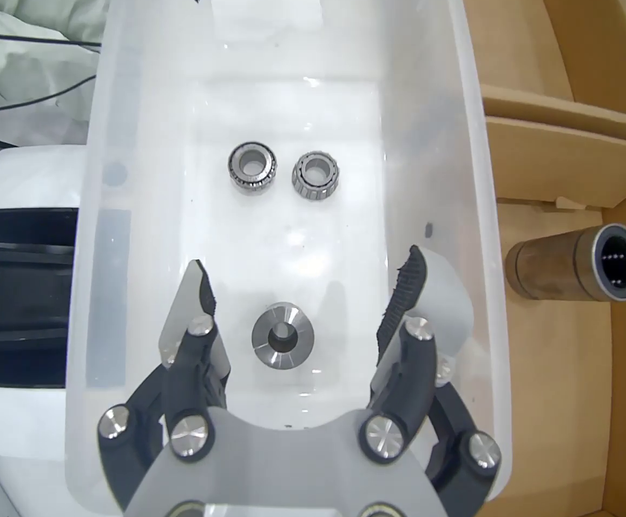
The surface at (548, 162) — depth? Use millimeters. 185 mm
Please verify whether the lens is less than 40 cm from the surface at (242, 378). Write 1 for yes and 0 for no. 1
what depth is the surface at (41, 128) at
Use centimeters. 43.2 cm
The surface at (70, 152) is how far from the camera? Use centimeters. 41.7 cm
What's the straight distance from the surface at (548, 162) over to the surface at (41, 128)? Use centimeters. 75.8 cm
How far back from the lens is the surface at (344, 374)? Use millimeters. 205 mm
